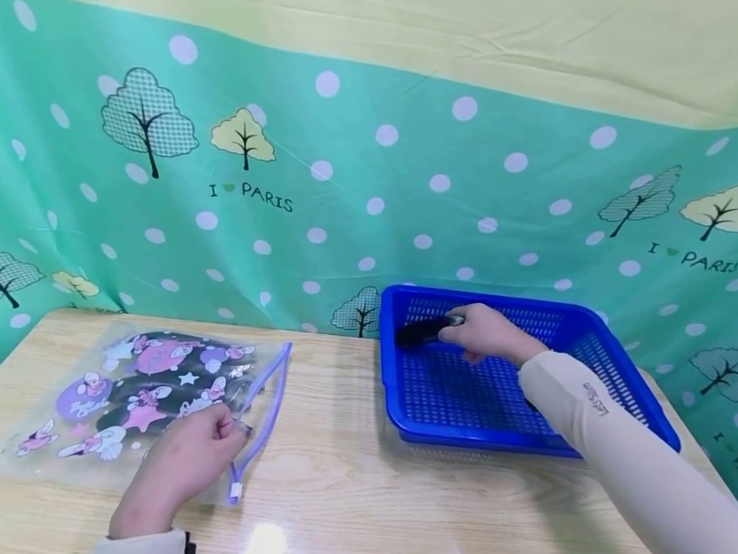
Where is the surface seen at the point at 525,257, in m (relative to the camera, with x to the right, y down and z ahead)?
(0.226, -0.031, 0.612)

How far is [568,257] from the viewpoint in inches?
24.34

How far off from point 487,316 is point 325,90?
13.40 inches

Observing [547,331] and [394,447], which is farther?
[547,331]

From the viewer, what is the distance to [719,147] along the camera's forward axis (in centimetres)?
50.5

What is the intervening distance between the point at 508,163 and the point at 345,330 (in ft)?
1.206

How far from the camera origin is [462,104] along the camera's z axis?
458 millimetres

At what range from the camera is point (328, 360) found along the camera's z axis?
64.3 centimetres

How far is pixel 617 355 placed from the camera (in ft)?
2.001

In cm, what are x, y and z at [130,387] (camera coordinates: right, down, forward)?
(-29.9, 15.3, 50.0)

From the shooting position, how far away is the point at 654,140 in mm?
478

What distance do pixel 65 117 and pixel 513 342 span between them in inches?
22.18

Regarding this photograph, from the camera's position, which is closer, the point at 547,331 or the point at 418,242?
the point at 418,242

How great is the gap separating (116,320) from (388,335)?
1.421ft

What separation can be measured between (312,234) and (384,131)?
0.554 ft

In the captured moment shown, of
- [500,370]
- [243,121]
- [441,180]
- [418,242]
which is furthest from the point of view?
[500,370]

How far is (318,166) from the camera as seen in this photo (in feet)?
1.558

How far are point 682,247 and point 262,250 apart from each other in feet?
1.888

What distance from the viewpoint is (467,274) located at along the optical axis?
0.641 meters

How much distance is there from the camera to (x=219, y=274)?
0.570 metres

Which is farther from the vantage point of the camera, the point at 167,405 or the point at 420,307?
the point at 420,307

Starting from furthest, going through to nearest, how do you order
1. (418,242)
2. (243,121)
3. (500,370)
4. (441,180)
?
(500,370) > (418,242) > (441,180) > (243,121)

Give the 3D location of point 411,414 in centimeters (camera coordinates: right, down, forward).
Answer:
(5.8, 21.1, 58.2)
